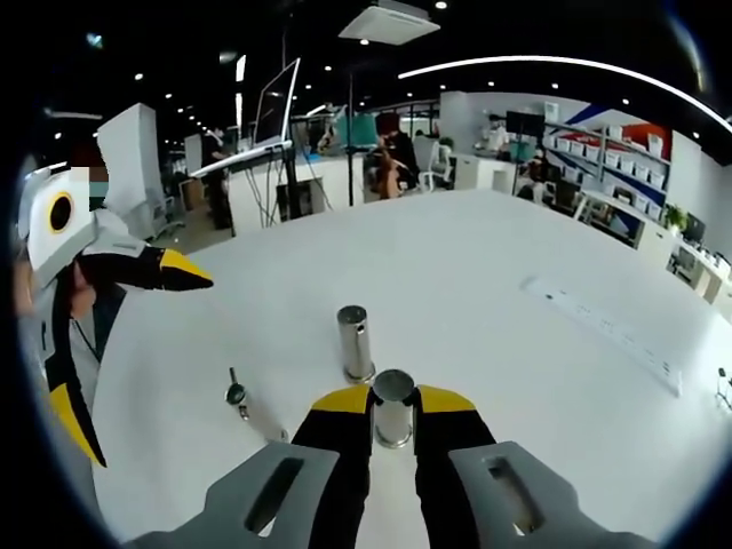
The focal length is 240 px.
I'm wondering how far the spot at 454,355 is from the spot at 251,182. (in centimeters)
192.0 cm.
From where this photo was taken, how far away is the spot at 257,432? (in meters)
0.132 m.
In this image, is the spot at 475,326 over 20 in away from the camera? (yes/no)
No.
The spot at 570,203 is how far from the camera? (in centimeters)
309.5 cm.
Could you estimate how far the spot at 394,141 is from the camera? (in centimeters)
192.8 cm.
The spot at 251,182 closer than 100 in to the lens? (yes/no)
Yes.
